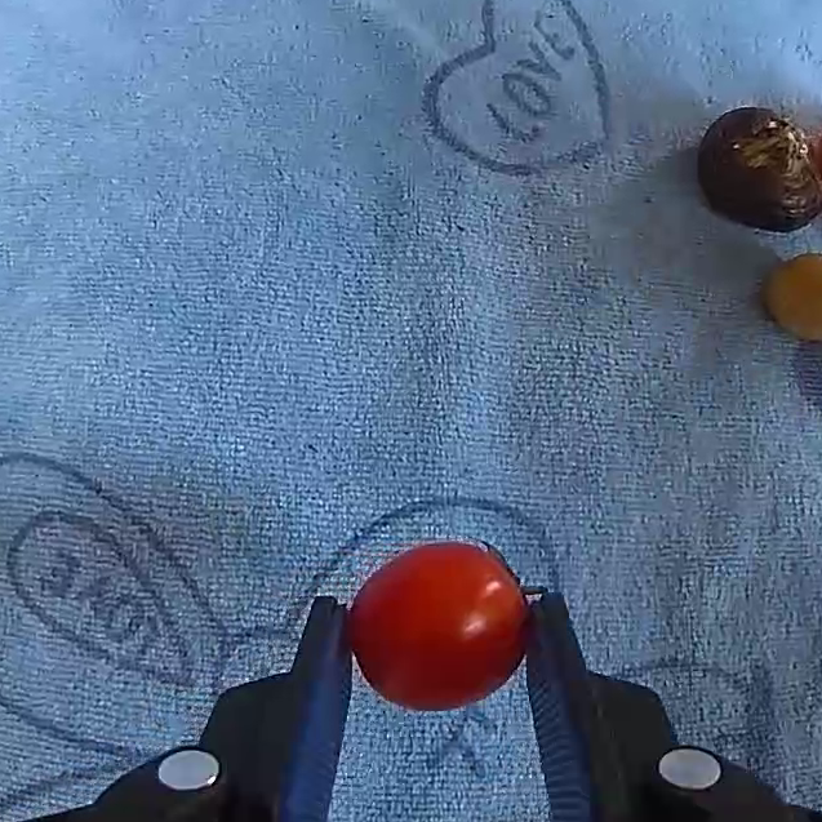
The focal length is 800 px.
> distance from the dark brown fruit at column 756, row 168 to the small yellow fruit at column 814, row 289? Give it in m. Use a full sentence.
From the dark brown fruit at column 756, row 168 to the small yellow fruit at column 814, row 289 it is 0.039 m.
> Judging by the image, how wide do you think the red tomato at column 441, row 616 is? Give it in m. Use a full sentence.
The red tomato at column 441, row 616 measures 0.027 m across.
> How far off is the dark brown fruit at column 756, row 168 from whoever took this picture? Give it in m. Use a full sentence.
From where the picture was taken, the dark brown fruit at column 756, row 168 is about 0.205 m away.
